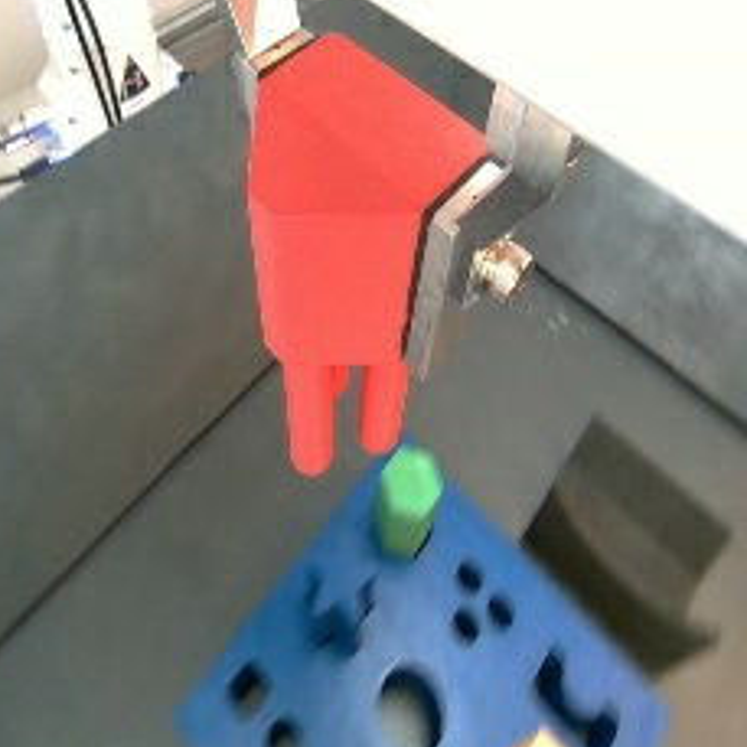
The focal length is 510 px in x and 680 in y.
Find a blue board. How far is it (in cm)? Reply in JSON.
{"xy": [435, 650], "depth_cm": 34.2}
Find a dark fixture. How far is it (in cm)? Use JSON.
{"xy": [637, 536], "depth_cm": 42.6}
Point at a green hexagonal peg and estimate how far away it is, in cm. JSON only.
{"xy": [406, 503], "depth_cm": 33.6}
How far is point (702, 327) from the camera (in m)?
0.490
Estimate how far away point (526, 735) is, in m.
0.320
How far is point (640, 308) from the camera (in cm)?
51.6
